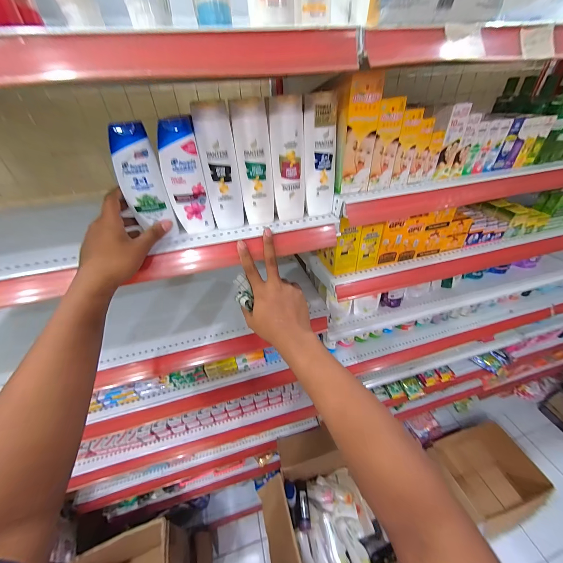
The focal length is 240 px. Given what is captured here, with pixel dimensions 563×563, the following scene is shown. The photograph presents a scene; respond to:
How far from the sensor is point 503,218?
1.932 ft

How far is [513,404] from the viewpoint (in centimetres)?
141.6

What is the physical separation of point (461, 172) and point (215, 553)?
1729mm

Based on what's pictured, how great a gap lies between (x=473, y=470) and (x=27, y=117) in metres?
2.221

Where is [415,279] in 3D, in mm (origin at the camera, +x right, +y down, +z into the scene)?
(372, -6, 676)

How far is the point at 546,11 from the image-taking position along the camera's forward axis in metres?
0.372

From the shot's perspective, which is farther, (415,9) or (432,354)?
(432,354)

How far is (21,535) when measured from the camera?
229mm

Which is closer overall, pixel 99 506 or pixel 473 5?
pixel 473 5

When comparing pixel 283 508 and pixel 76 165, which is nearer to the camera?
pixel 76 165

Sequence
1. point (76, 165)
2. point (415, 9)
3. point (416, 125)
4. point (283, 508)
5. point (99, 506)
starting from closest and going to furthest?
point (415, 9) → point (416, 125) → point (76, 165) → point (283, 508) → point (99, 506)

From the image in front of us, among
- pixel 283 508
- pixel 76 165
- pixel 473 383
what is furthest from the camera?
pixel 473 383

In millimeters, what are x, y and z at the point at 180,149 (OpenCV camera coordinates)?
(-144, -188, 346)

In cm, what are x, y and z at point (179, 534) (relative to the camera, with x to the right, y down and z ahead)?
(-38.4, 95.4, 91.6)

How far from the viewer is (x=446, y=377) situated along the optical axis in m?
1.034

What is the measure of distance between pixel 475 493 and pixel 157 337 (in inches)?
68.85

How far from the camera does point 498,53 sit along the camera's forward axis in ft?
1.117

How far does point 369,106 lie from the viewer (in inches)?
14.65

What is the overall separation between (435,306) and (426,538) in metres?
0.680

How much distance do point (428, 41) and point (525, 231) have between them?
1.865ft

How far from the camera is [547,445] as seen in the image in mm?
1321

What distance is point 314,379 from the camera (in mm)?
328
